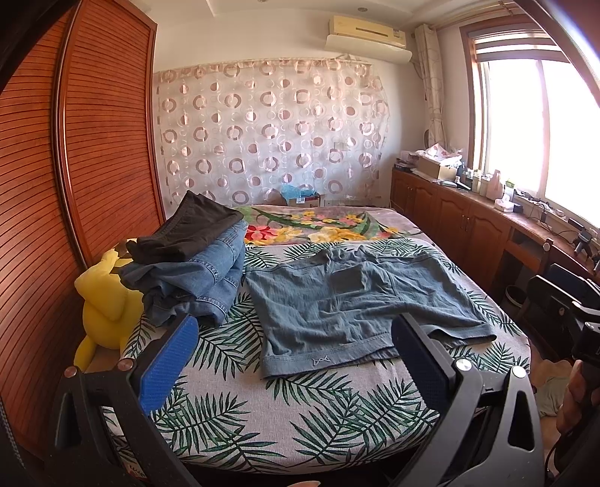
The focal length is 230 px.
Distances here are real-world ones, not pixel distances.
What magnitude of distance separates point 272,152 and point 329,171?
56.2 centimetres

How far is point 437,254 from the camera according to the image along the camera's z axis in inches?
19.92

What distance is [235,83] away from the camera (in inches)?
63.58

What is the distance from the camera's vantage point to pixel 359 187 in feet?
7.008

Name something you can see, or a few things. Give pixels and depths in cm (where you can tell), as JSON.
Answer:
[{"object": "floral blanket", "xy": [319, 225], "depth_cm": 133.1}, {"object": "black garment", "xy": [188, 229], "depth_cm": 37.2}, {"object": "yellow plush toy", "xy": [105, 300], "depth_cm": 42.3}, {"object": "wooden wardrobe", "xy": [75, 150]}]

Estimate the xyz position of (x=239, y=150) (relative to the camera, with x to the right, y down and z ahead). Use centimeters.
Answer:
(-49.7, -92.6, 191.7)

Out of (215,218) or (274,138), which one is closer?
(215,218)

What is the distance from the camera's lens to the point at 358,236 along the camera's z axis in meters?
1.202

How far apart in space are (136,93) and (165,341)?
4.233ft

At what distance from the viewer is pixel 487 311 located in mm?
315

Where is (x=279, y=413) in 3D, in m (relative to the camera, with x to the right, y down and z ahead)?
(-0.017, 0.175, 0.208)

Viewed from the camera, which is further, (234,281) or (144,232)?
(144,232)

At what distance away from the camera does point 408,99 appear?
1.794m

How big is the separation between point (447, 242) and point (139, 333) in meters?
1.831

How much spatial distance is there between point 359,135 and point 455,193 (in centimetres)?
105.2

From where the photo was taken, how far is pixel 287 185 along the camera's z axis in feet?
6.947

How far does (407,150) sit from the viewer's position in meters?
2.042

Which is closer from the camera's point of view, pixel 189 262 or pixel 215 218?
pixel 189 262
